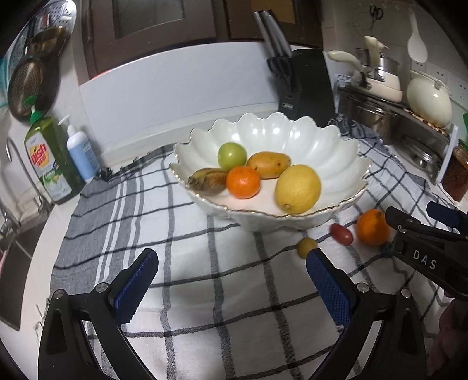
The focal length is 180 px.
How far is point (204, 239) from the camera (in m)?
0.211
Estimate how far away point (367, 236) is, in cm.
16.1
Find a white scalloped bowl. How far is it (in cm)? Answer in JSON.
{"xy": [319, 148], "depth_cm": 29.8}
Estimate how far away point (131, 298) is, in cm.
6.7
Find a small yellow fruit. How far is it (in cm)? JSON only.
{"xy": [298, 189], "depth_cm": 18.5}
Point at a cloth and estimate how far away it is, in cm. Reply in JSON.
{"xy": [231, 305], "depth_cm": 14.7}
